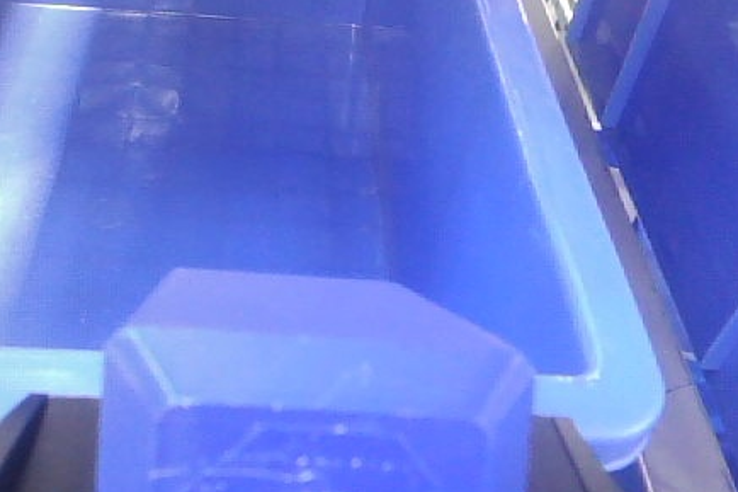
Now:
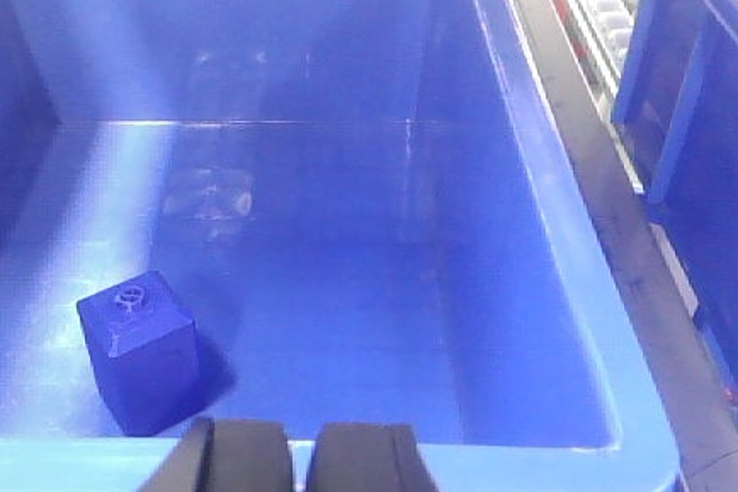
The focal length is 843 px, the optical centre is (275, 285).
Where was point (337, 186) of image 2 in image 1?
[274, 91]
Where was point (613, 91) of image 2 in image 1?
[566, 10]
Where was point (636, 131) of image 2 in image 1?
[591, 53]
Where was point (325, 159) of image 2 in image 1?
[262, 60]
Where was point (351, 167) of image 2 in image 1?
[289, 71]
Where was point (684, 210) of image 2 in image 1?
[638, 135]
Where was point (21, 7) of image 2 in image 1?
out of view
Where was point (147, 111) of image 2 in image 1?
out of view
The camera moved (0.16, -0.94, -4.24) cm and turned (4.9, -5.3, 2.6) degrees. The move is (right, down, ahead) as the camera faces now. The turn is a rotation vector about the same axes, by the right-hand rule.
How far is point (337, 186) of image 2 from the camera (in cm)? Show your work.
In image 1: (274, 91)
Lens distortion: small
With the camera's turn undone = (274, 91) rotated by (-4.9, 5.3, -2.6) degrees = (345, 164)
Shift in y = 164 - 186 = -22 px
Pixels from centre = 164 - 285 = -121 px
Depth = (focal length * move down - pixels from centre * move ahead) / shift = (843 * (-0.94) - (-121) * (-4.24)) / (-22) = (-792.42 - 513.04) / (-22) = -1305.46 / (-22) = 59.3 cm
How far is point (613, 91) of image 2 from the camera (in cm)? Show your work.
In image 1: (566, 10)
Lens distortion: small
With the camera's turn undone = (566, 10) rotated by (-4.9, 5.3, -2.6) degrees = (636, 65)
Shift in y = 65 - 91 = -26 px
Pixels from centre = 65 - 285 = -220 px
Depth = (focal length * move down - pixels from centre * move ahead) / shift = (843 * (-0.94) - (-220) * (-4.24)) / (-26) = (-792.42 - 932.8) / (-26) = -1725.22 / (-26) = 66.4 cm
